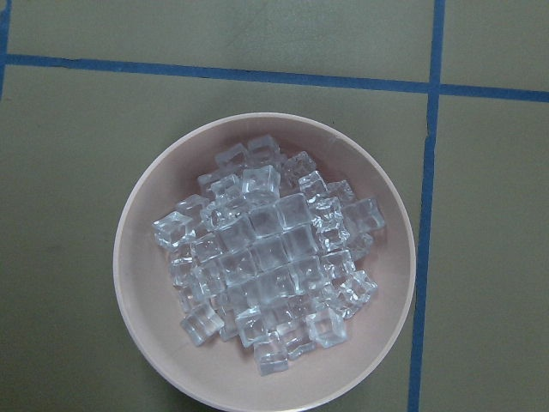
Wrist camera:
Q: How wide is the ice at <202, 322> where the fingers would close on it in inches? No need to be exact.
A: roughly 1 inch
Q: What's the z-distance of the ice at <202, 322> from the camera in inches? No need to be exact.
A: roughly 12 inches
